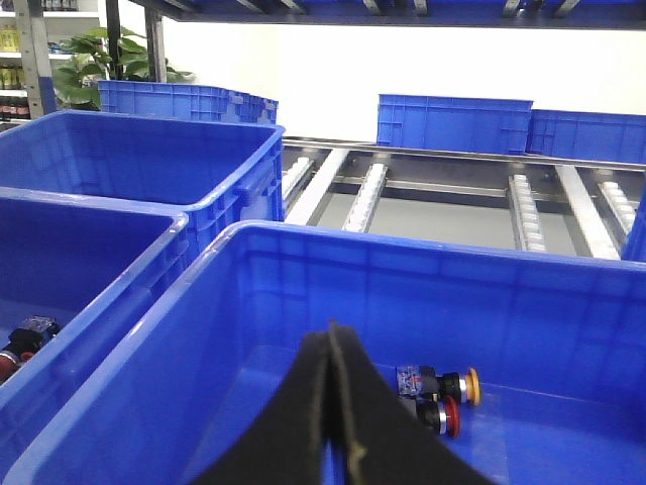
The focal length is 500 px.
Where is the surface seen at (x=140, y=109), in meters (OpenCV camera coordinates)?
(-0.594, -0.401, 1.658)

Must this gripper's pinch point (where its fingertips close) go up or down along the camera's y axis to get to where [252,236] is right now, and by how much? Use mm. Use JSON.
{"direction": "up", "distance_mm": 26}

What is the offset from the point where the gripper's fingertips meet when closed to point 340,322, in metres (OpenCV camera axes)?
(0.019, 0.067, 0.419)

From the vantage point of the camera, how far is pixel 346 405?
0.08 meters

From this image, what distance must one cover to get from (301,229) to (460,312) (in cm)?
17.7

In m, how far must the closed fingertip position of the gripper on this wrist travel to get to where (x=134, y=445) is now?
0.30

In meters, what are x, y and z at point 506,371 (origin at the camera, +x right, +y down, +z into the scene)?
(0.190, 0.143, 0.511)

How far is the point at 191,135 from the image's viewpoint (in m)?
0.84

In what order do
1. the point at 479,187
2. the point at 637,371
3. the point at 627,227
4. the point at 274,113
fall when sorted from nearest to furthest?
the point at 637,371 < the point at 627,227 < the point at 479,187 < the point at 274,113

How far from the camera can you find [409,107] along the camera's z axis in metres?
1.43

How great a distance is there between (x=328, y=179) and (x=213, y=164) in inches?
9.51

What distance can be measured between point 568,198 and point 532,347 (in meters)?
0.56

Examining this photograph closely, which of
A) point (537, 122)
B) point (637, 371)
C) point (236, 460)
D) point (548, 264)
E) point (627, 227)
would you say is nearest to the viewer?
point (236, 460)

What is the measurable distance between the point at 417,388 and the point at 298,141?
2.682 feet

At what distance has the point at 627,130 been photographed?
1.60 m

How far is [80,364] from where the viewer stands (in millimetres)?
365

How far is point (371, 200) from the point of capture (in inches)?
38.65

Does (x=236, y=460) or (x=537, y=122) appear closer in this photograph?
(x=236, y=460)

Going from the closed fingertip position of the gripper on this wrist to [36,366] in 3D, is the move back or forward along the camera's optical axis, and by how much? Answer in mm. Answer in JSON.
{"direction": "forward", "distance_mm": 220}

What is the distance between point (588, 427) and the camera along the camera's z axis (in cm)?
47.8

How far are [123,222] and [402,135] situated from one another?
3.469ft

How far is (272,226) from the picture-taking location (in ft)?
1.65

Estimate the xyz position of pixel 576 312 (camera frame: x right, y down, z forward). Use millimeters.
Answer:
(236, 75, 460)

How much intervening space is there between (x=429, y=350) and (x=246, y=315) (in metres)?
0.20

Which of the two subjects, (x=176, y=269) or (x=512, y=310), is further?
(x=176, y=269)

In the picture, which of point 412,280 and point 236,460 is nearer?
point 236,460

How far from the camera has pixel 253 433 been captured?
74mm
